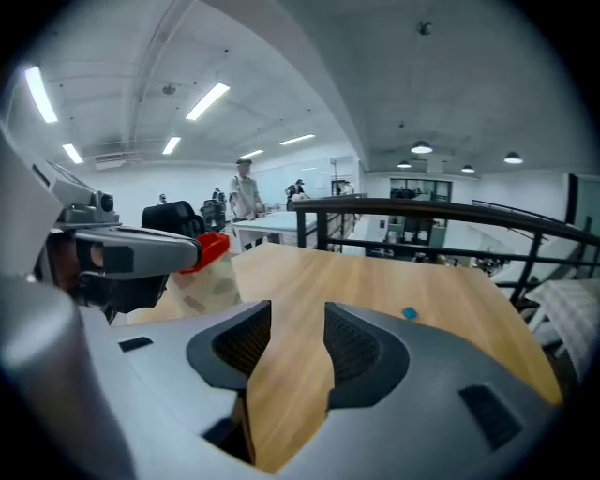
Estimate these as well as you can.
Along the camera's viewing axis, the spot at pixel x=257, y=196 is 206 cm out.
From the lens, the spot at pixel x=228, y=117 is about 315 cm away.
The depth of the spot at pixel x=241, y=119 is 340 cm.
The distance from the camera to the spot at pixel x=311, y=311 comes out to 35 cm.
